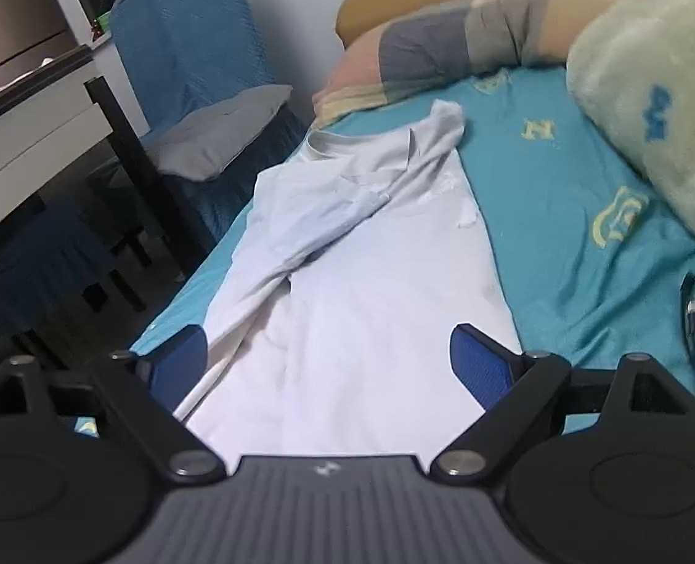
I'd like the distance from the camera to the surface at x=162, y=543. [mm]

44 mm

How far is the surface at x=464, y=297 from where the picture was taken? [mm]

338 mm

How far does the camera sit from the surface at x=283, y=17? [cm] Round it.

121 cm

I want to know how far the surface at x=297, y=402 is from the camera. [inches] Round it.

12 in

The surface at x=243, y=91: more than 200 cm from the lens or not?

no

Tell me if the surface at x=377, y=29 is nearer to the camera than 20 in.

no

